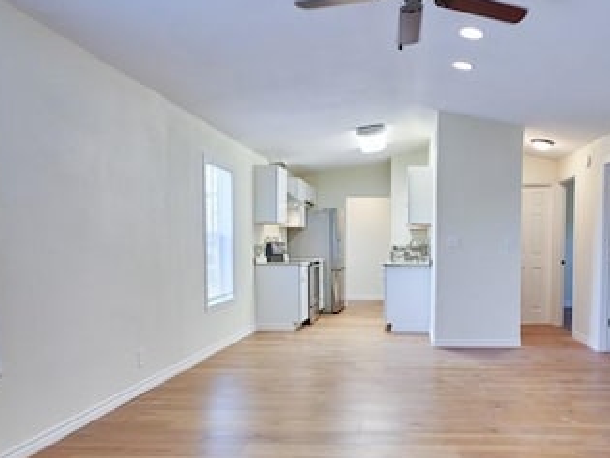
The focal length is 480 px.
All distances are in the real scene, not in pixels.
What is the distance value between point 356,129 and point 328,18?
318cm

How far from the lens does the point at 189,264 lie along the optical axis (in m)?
4.94

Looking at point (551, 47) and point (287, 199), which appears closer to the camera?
point (551, 47)

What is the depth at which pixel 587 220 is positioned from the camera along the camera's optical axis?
17.0 ft

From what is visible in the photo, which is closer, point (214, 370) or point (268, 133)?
point (214, 370)

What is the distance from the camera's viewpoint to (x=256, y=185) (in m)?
6.85

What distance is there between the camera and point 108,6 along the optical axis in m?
2.96

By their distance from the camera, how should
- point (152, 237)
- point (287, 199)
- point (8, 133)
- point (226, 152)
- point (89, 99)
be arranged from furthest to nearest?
point (287, 199)
point (226, 152)
point (152, 237)
point (89, 99)
point (8, 133)

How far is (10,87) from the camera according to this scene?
3.02 m

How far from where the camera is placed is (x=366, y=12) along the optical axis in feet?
9.78

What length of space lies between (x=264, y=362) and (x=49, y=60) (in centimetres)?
296

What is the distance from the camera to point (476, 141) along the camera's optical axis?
5.23 meters

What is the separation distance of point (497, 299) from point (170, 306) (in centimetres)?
336

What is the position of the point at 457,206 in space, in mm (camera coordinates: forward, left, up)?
(5212, -1737, 253)

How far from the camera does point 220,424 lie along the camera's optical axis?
10.6 ft

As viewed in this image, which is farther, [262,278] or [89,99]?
[262,278]

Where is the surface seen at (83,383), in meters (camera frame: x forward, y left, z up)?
(3.42, 1.34, -1.01)

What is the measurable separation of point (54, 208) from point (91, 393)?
1.21 m

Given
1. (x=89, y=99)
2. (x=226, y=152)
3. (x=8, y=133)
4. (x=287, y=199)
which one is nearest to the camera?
(x=8, y=133)

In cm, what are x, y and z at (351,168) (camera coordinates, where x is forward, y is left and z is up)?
(935, -99, 114)

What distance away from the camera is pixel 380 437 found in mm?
2770

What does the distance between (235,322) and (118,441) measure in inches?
120

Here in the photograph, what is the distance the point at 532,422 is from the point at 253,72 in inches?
127
